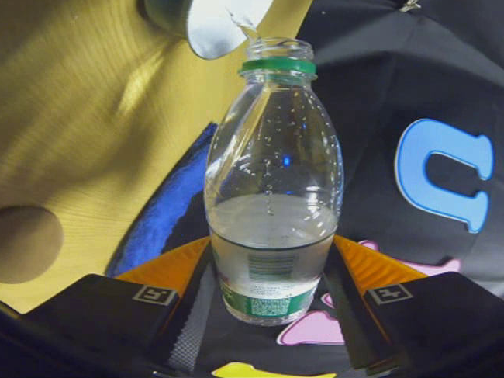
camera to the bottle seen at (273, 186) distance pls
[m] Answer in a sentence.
Along the camera's viewing axis, the bottle seen at (273, 186) is 0.097 m out.
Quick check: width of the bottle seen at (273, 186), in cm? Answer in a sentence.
Width-wise, the bottle seen at (273, 186) comes in at 5.9 cm.
